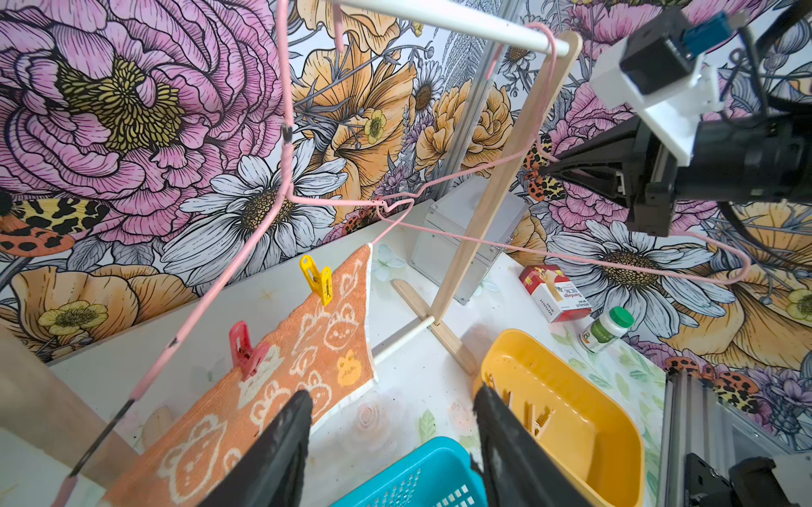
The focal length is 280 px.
Which way, right or left, would I slide the gripper in a photo edit to move it toward the red clothespin located at x=246, y=350?
Answer:
left
Which sideways error, right or left from the camera's view, does the yellow clothespin located at x=318, y=279 have when the gripper is the reference?
Answer:
left
